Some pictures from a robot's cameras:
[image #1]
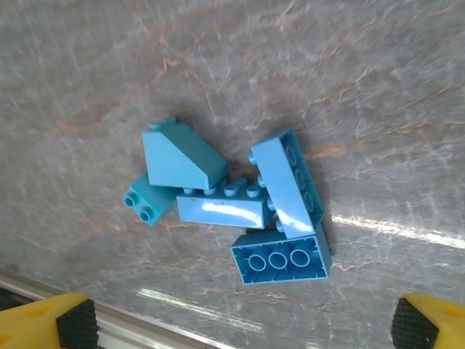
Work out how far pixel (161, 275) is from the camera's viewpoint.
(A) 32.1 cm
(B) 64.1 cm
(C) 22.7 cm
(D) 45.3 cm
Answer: A
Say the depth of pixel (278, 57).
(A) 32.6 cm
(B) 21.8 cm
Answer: B
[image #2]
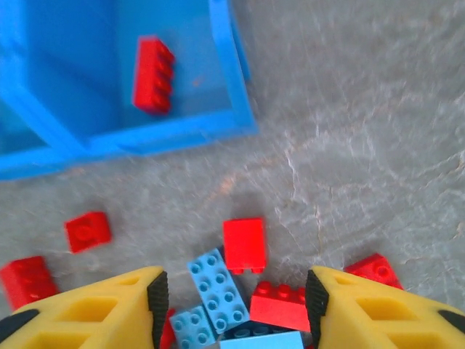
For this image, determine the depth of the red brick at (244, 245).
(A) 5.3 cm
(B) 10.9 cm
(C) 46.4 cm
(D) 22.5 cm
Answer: D
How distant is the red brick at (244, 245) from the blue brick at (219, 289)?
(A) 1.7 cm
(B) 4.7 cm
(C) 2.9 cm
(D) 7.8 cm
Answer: B
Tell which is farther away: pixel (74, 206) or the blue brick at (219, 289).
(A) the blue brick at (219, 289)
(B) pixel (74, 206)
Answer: B
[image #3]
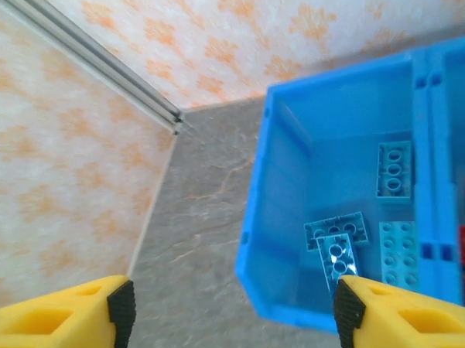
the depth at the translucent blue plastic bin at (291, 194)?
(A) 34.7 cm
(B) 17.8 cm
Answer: A
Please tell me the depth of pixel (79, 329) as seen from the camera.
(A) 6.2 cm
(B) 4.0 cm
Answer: A
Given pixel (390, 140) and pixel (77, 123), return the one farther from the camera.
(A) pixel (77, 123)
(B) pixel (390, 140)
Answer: A
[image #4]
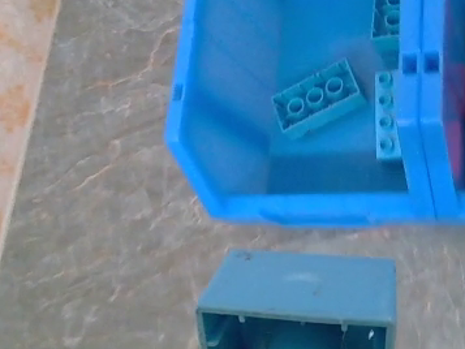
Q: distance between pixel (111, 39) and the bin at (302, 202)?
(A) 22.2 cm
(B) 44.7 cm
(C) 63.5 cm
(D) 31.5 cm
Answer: D
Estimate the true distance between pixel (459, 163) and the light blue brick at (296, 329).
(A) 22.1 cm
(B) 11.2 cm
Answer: A
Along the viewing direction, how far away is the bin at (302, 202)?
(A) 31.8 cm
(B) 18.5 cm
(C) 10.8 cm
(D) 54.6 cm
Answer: A
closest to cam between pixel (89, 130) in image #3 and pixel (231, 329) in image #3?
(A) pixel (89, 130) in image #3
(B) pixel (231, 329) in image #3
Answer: B
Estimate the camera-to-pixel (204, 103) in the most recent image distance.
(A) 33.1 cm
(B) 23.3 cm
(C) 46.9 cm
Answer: A
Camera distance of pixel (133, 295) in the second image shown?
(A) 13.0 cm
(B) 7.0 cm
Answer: B
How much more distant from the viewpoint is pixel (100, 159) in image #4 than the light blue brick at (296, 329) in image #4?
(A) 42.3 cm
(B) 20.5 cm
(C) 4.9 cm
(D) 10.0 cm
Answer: A
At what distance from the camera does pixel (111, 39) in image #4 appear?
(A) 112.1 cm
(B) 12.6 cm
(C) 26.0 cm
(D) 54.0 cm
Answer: D
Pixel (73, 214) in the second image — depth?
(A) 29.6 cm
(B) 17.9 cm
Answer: A
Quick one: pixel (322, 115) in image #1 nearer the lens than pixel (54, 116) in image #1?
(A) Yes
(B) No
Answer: A
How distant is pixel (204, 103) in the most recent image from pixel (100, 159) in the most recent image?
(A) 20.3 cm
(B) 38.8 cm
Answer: A
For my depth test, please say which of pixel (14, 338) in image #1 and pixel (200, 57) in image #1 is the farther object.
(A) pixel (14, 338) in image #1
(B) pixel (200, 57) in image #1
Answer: B
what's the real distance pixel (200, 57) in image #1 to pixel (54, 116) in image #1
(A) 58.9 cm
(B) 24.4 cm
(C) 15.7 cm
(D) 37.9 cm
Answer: C
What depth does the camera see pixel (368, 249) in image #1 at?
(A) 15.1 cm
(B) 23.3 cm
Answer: B
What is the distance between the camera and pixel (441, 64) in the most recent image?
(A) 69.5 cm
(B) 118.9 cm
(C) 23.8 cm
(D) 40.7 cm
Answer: C
